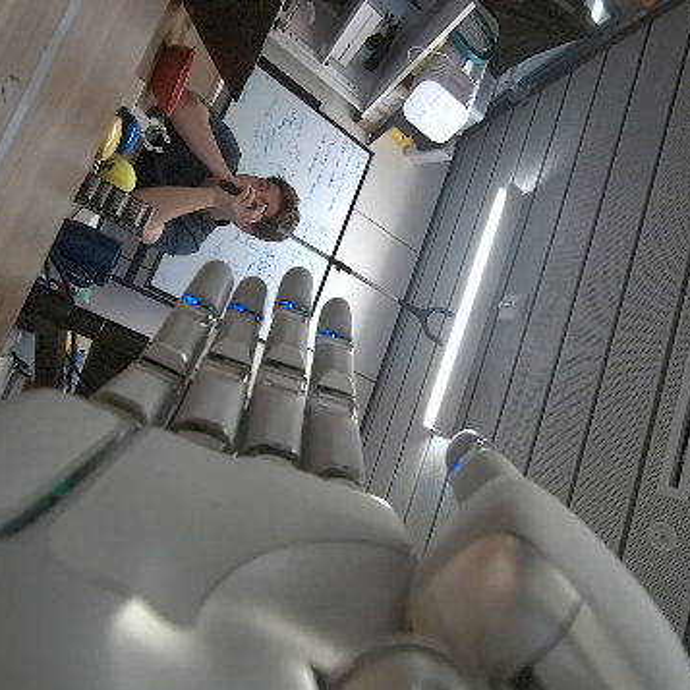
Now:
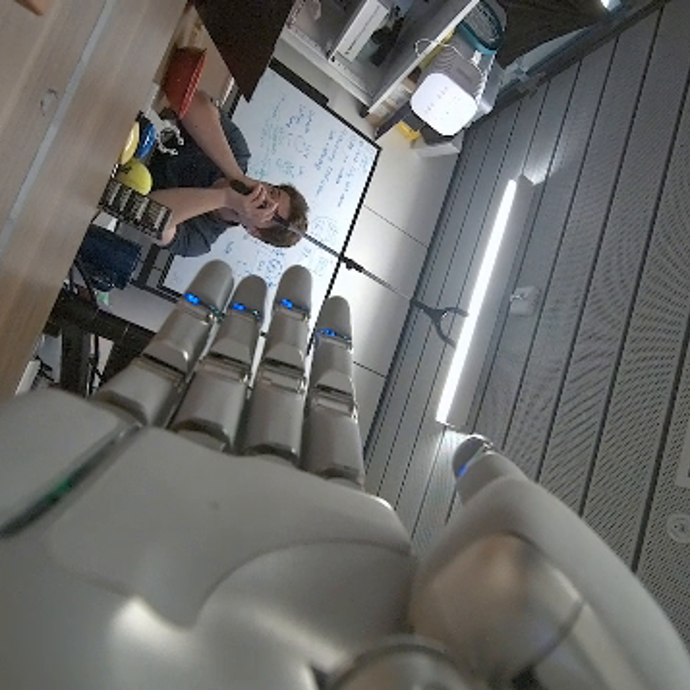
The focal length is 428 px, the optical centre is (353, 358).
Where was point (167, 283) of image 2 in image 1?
[155, 282]
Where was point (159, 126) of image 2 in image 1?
[145, 123]
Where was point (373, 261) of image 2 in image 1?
[364, 264]
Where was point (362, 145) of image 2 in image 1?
[354, 150]
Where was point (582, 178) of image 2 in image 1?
[571, 189]
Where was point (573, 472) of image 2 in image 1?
[558, 480]
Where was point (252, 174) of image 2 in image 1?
[242, 175]
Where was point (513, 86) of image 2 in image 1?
[505, 95]
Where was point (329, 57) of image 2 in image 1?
[323, 61]
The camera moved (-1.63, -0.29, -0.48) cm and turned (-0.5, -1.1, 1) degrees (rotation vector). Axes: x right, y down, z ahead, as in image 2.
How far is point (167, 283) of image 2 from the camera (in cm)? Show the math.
Same point in image 1: (155, 282)
Lens distortion: small
Corrected for the turn = (155, 282) rotated by (0.5, 1.1, -1) degrees = (163, 282)
Disparity in x = 163 - 167 = -4 px, too small to triangulate
Depth by eye ≈ 199.3 cm
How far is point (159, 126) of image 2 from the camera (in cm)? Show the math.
Same point in image 1: (145, 123)
Lens distortion: small, but non-square pixels can throw off triangulation
Depth by eye ≈ 91.6 cm
